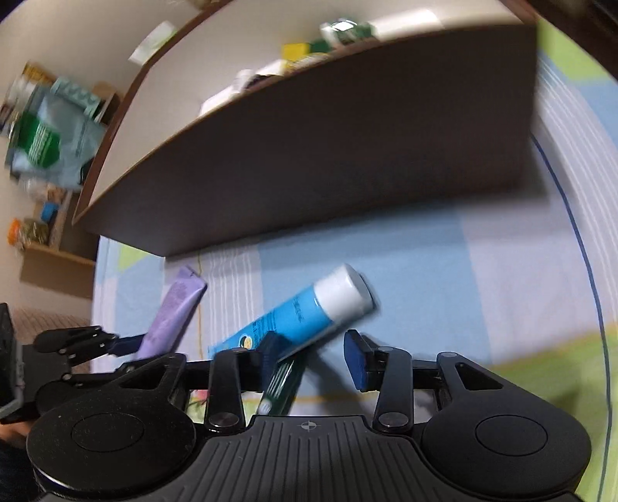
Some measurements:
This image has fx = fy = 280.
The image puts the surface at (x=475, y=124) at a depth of 0.094 metres.
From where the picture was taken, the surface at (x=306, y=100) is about 0.094 metres away.
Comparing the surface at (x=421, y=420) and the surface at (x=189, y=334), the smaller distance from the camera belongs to the surface at (x=421, y=420).
